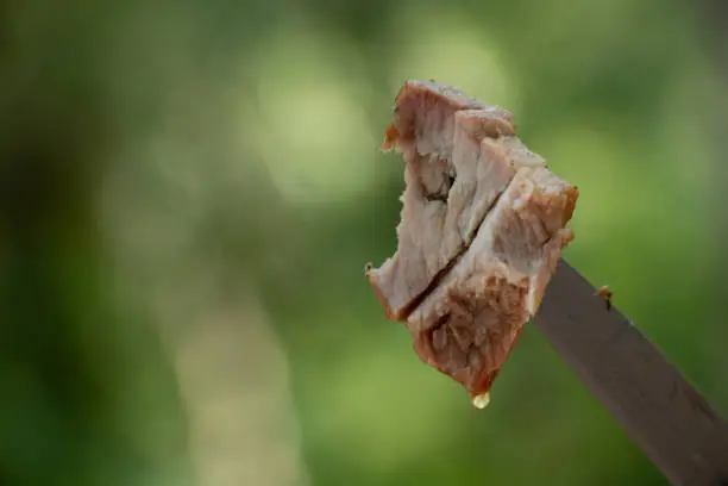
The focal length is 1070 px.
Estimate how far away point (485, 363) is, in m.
0.208
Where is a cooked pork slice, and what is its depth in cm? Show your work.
Location: (469, 231)
Edges: (459, 91), (474, 398)
Apparent size = sqrt((474 - 459)^2 + (398 - 91)^2) = 307 px
Actual size: about 6.0 cm
Depth = focal length * actual size / apparent size = 1070 * 6.0 / 307 = 20.9 cm
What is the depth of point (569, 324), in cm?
22.0
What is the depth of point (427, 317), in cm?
21.0
